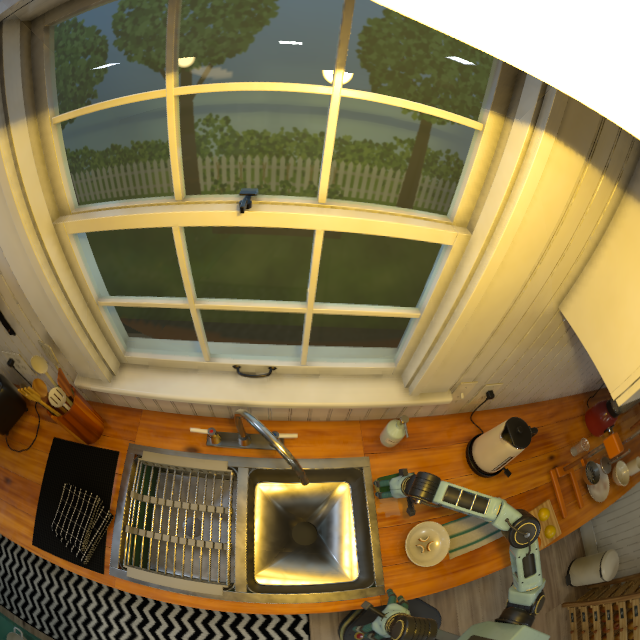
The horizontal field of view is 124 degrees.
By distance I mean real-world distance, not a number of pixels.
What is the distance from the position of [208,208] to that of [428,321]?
0.574m

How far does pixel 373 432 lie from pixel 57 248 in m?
1.077

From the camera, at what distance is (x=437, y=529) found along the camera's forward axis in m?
0.712

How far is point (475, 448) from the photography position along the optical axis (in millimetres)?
892

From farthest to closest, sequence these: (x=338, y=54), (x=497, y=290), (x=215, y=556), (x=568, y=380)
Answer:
(x=568, y=380), (x=215, y=556), (x=497, y=290), (x=338, y=54)

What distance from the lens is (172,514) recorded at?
81.8 cm

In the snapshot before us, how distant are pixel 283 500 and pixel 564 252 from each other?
1.149 meters

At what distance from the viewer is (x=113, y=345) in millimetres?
728

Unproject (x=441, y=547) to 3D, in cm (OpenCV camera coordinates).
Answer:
(37.6, 70.3, 67.2)

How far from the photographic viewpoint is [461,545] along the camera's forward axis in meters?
0.685

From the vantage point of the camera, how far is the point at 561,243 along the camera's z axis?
49.1 cm

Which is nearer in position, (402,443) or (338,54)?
(338,54)

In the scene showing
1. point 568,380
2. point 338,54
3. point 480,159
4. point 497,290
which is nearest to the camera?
point 338,54

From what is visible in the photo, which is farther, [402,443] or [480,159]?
[402,443]

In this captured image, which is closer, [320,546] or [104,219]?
[104,219]

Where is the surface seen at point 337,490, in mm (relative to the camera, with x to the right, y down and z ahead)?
(65, 636, 979)

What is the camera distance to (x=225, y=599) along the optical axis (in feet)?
1.732

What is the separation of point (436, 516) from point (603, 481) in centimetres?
96.6

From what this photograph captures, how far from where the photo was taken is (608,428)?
89.0 cm

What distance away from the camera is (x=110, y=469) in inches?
28.55

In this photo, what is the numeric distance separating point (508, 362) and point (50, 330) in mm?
1366

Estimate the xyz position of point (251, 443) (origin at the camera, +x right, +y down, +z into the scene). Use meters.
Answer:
(-0.222, 0.401, 0.888)

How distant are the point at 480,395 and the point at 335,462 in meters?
0.569
